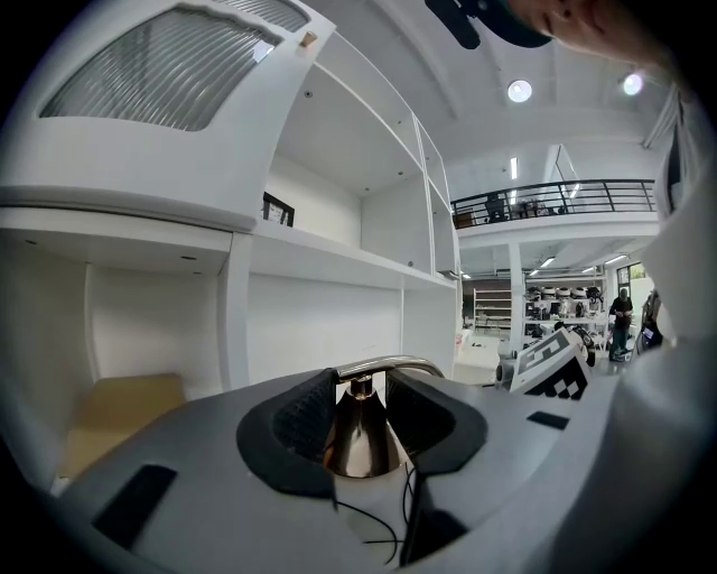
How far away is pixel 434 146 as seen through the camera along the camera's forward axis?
57.8cm

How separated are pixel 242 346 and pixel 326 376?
7.5 cm

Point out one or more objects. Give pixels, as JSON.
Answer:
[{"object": "brass cone cap", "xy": [359, 432]}]

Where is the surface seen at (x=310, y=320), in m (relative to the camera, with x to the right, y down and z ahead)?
(-0.124, 0.087, 0.423)

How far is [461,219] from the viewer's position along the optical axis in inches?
143.12

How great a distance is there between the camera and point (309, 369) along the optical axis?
1.349 ft

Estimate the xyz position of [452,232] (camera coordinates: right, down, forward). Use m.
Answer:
(0.373, -0.216, 0.613)

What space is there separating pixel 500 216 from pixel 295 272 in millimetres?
4807

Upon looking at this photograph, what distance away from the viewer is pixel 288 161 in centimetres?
36.7

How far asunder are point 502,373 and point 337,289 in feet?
1.396

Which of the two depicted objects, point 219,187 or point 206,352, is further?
point 206,352

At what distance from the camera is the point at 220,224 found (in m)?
0.096

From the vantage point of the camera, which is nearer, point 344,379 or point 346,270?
point 344,379

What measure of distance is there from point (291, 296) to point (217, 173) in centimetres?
32.7

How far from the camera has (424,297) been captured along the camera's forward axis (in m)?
0.702

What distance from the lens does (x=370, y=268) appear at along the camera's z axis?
0.265 m

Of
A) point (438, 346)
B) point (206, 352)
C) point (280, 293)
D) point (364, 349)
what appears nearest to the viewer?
point (206, 352)

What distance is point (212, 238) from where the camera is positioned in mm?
96
